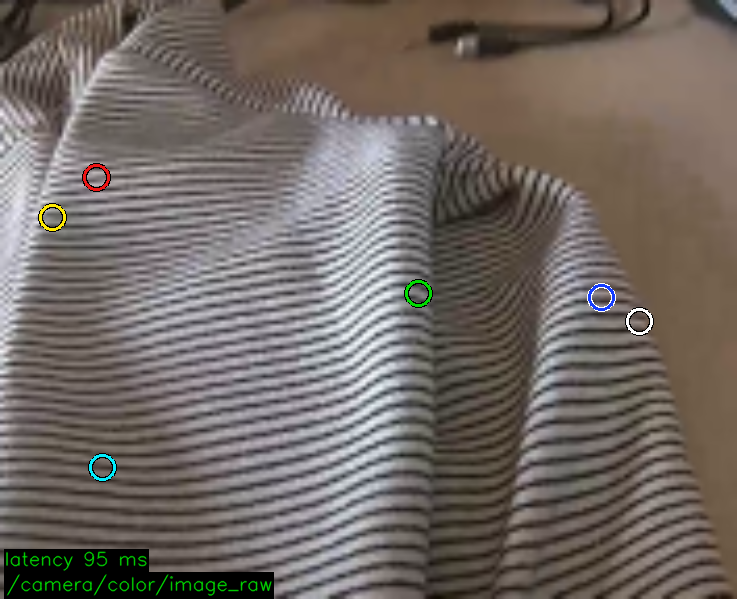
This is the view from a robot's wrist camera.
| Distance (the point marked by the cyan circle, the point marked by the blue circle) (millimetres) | 109 |
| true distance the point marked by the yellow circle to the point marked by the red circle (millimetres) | 18 |
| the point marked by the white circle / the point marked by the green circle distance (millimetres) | 47 |
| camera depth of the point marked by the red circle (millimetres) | 211 |
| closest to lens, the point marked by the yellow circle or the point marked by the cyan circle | point marked by the cyan circle |
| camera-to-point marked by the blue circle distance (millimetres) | 168 |
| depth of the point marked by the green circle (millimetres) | 168 |
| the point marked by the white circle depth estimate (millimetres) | 165 |
